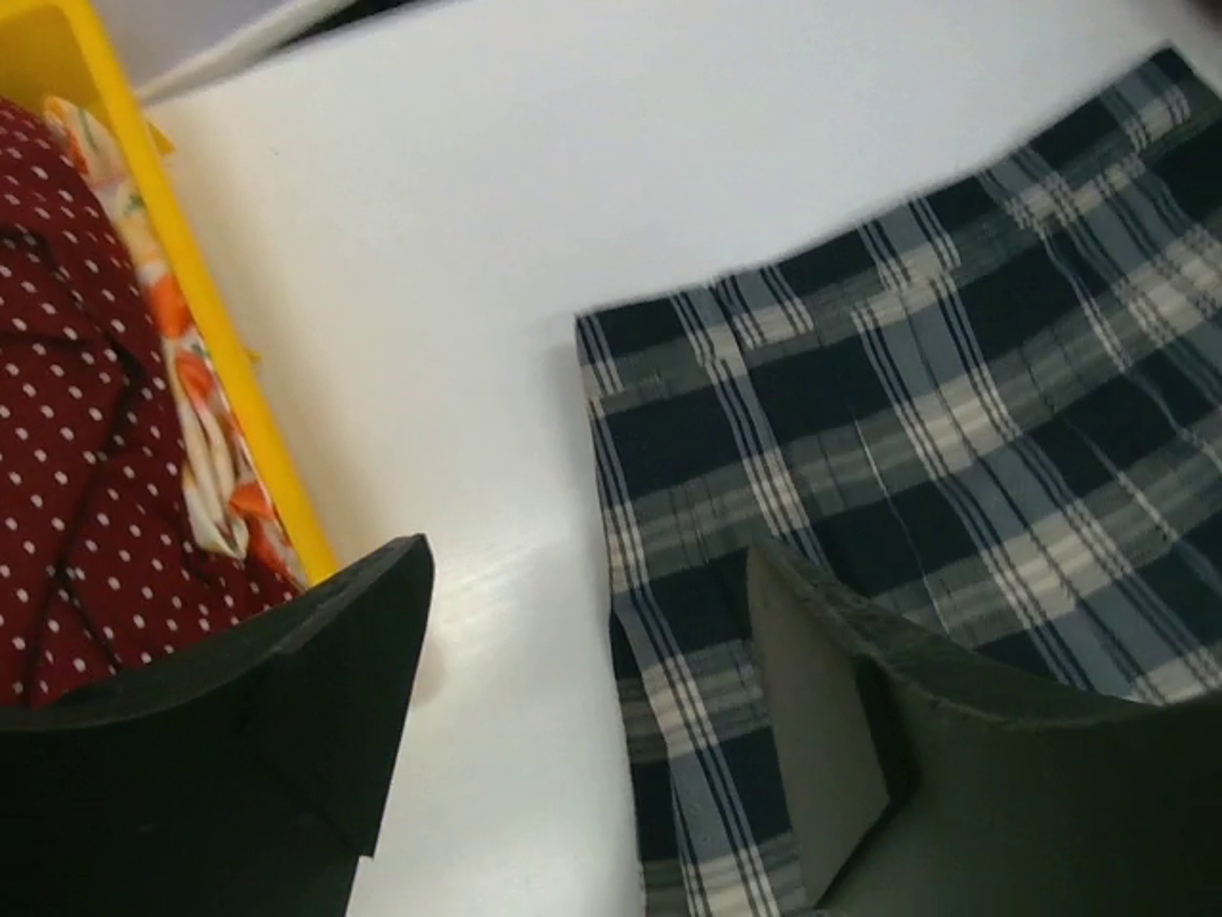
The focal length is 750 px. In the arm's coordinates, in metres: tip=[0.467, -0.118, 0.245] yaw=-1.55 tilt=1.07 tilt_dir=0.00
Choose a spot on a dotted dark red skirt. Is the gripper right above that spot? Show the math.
Dotted dark red skirt: pixel (77, 383)
Going straight down, the gripper lands at: (588, 574)
Gap right in the picture ≈ -0.217 m
Gap up in the picture ≈ 0.080 m
Picture right, in the arm's axes = (cos(yaw), sin(yaw)) = (cos(-1.55), sin(-1.55)) = (0.021, -1.000)
Picture up, in the arm's axes = (-sin(yaw), cos(yaw)) = (1.000, 0.021)
Move = gap right × picture right + gap up × picture up = -0.217 × (0.021, -1.000) + 0.080 × (1.000, 0.021) = (0.075, 0.219) m
Target = tip + move = (0.467, -0.118) + (0.075, 0.219) = (0.542, 0.101) m
Distance to move = √(0.075² + 0.219²) = 0.231 m
Lined up (within 0.02 m)? 0.231 ≥ 0.02, so no
